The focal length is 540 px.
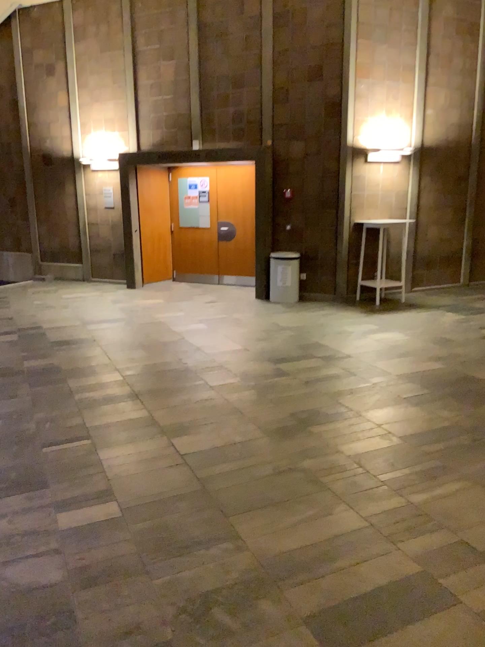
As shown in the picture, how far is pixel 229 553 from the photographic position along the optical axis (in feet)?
7.73

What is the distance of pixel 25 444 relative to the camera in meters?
3.42

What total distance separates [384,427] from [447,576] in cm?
148

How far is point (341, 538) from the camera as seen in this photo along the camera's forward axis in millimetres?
2451

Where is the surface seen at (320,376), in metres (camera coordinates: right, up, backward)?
(0.68, -0.52, -4.63)

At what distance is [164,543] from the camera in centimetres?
243

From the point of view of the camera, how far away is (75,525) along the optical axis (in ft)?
8.42

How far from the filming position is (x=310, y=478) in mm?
2996

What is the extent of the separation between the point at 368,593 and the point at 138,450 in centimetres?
170

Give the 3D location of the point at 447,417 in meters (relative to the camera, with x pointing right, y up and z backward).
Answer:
(1.45, -0.71, -3.79)

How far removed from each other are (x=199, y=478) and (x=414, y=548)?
1.19m

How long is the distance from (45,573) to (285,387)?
99.7 inches

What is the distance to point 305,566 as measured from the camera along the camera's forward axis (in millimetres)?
2270

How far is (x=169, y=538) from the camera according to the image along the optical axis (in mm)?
2467

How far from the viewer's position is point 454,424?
367 cm

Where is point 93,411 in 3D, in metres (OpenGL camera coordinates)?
(-1.08, -0.70, -3.93)

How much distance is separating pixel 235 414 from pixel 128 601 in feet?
6.22
